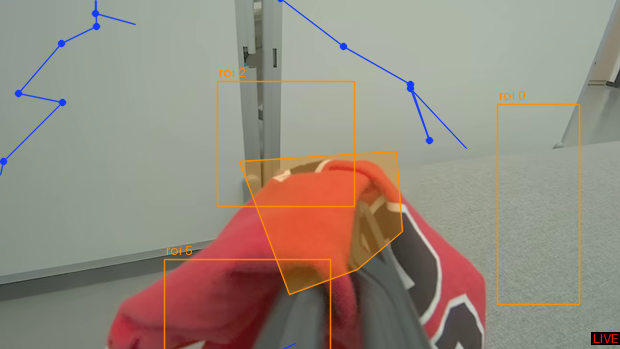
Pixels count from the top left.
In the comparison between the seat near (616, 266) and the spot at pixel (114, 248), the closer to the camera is the seat near (616, 266).
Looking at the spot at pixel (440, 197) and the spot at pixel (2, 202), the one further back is the spot at pixel (2, 202).
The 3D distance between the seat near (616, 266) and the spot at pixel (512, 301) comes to six inches.
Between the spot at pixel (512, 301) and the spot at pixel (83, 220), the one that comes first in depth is the spot at pixel (512, 301).
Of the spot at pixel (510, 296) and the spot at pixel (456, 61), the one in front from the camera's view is the spot at pixel (510, 296).
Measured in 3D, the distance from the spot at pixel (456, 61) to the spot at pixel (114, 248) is thirty-five inches.
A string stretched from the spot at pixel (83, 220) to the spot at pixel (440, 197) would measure twenty-eight inches.
